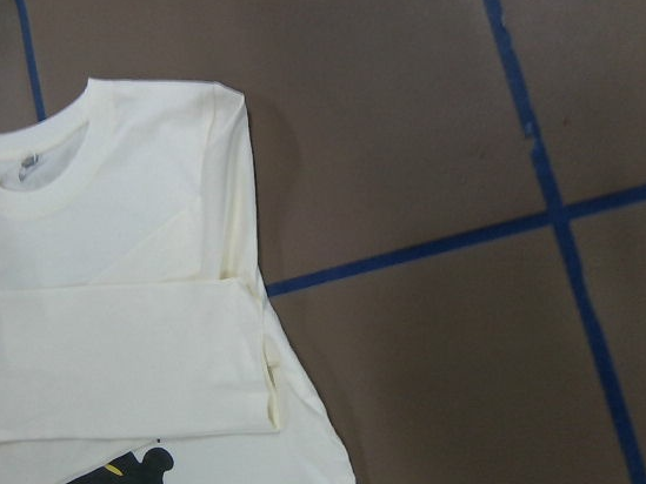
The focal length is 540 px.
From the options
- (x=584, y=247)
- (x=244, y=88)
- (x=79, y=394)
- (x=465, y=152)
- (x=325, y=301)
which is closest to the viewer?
(x=584, y=247)

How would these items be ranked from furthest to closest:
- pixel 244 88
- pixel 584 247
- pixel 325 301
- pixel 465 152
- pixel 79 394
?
pixel 79 394
pixel 244 88
pixel 325 301
pixel 465 152
pixel 584 247

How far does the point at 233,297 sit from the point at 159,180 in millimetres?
102

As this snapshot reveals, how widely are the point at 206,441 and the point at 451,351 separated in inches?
6.79

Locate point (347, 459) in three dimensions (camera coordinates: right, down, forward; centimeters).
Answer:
(1.5, 13.1, 32.8)

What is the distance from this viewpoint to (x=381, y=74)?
332 mm

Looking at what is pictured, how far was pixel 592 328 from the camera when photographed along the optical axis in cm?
29.1

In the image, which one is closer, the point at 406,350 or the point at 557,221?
the point at 557,221

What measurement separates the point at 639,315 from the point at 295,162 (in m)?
0.213

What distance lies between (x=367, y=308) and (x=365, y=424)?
7.0 centimetres

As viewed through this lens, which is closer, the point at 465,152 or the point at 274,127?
the point at 465,152

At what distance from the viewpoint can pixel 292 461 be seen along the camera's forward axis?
339 mm

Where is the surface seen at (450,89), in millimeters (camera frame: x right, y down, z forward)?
(74, -89, 319)

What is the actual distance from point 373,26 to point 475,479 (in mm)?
274

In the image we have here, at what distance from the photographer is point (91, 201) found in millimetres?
399

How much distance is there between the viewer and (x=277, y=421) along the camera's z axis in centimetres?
34.5

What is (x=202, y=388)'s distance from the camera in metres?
0.362

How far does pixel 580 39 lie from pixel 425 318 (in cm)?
17.7

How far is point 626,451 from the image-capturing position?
0.284m

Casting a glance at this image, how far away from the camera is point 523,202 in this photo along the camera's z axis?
30.4 centimetres

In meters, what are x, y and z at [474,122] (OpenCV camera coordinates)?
(0.087, -0.069, 0.314)

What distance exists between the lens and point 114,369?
1.259 ft

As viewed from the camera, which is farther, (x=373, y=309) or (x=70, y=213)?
(x=70, y=213)
